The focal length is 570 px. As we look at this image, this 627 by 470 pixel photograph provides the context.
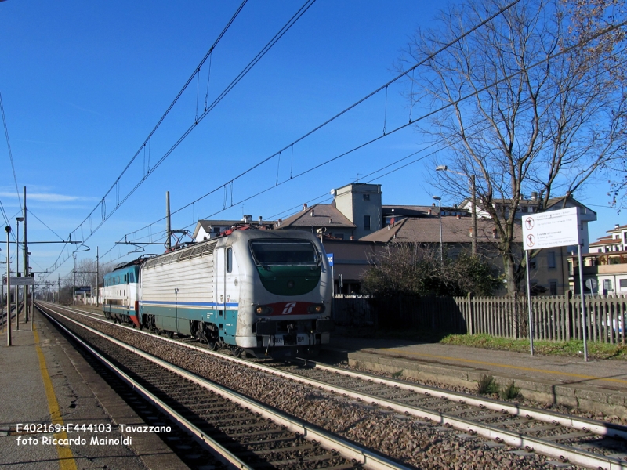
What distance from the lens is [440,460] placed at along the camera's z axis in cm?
628

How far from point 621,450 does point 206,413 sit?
19.3 feet

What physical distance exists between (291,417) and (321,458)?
5.36 ft

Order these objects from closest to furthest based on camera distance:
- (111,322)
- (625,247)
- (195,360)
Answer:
(195,360), (111,322), (625,247)

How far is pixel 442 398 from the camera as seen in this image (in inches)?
380

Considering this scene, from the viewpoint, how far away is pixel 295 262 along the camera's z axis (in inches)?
567

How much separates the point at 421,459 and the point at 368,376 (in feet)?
17.5

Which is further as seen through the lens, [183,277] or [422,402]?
[183,277]

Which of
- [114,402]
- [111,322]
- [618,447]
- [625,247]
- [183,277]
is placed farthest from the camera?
[625,247]

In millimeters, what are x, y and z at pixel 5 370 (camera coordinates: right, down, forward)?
(-7285, 3212, 13477)

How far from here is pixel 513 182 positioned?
55.9 ft

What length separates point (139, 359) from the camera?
1706 cm

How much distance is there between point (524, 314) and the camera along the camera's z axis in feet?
51.3

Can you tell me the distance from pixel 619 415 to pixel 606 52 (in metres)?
9.41

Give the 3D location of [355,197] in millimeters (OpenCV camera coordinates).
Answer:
(4772, -4326, 64938)

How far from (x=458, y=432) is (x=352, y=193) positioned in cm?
5754

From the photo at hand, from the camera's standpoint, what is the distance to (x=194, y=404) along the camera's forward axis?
993 cm

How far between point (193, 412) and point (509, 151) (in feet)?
39.5

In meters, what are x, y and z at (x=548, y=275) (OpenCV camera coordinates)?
(17.78, 3.06, 43.22)

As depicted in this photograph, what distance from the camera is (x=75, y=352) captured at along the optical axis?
18.0m

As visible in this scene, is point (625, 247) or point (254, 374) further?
point (625, 247)

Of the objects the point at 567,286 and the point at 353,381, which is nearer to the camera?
the point at 353,381

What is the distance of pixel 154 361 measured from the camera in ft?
52.7
